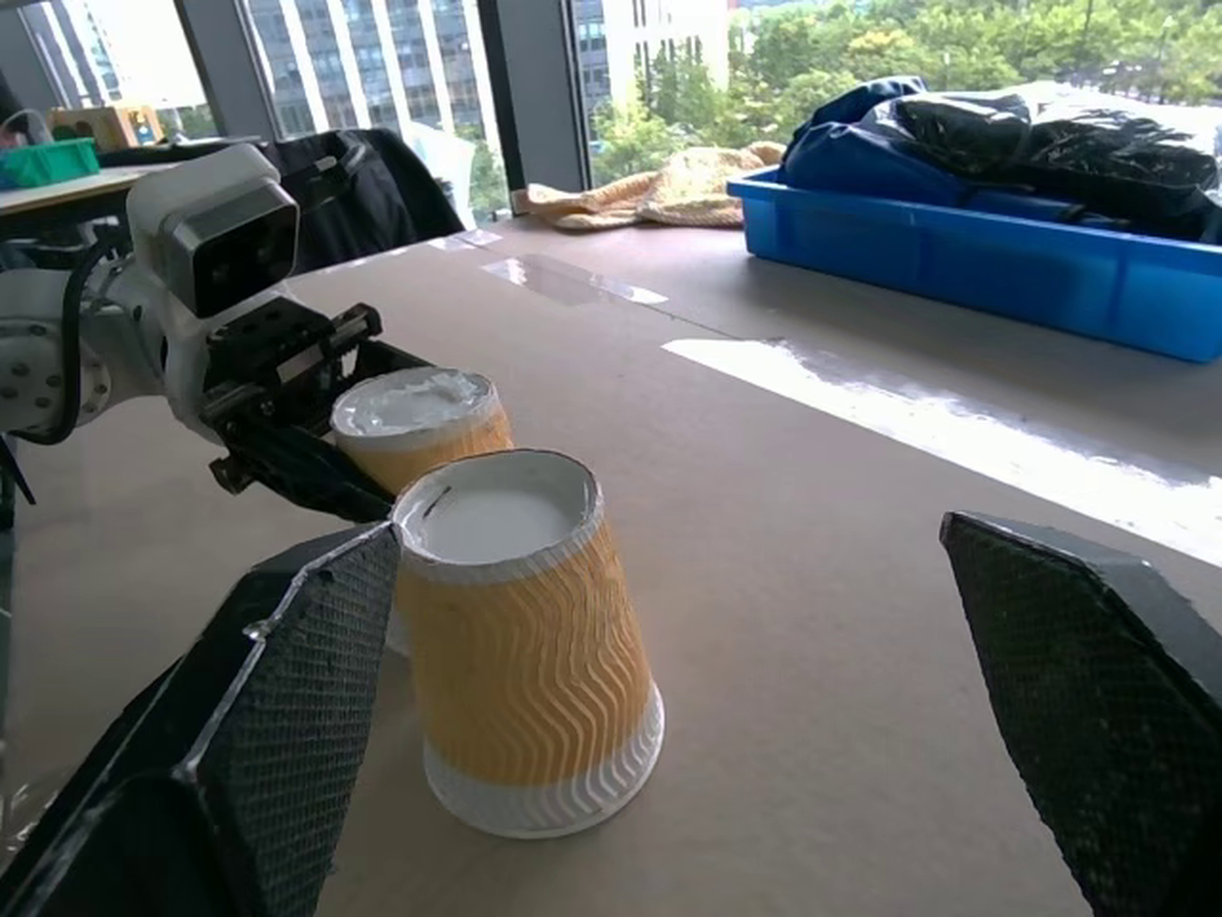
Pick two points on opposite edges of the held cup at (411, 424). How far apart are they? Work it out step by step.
Real size: about 5.0 cm
Edge pixels: (347, 452), (494, 389)
Size in the image = sqrt((494 - 347)^2 + (452 - 389)^2) = 160 px
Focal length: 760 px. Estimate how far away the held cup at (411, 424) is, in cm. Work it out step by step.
Depth = focal length * real size / size in the image = 760 * 5.0 / 160 = 23.8 cm
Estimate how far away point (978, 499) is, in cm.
29.4
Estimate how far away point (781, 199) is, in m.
0.536
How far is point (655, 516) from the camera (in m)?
0.310
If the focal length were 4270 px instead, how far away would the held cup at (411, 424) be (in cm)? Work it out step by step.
Depth = focal length * real size / size in the image = 4270 * 5.0 / 160 = 133.4 cm
